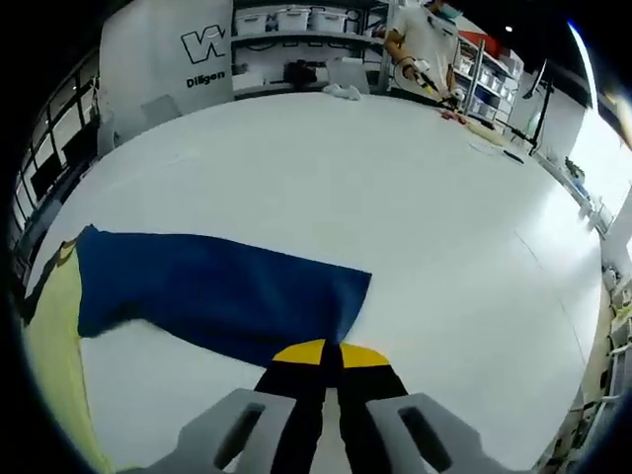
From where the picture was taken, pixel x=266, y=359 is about 114 mm away.
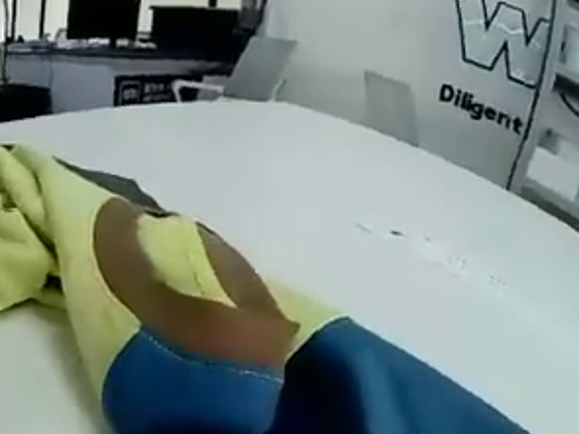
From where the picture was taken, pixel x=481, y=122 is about 2261 mm away.
